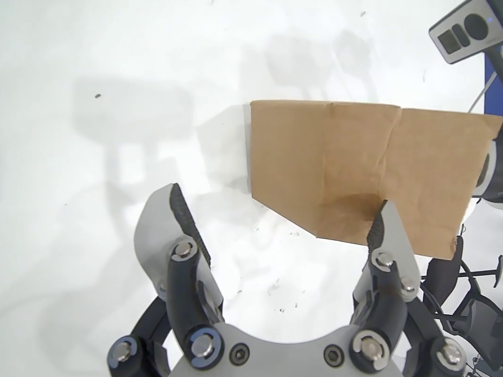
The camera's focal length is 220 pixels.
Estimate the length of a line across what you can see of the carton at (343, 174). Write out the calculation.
Actual size ≈ 14.8 cm
Opposite edges: (250, 164), (474, 188)
Apparent size = sqrt((474 - 250)^2 + (188 - 164)^2) = 225 px
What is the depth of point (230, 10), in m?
0.17
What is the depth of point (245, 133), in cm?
19.2
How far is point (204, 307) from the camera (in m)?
0.07
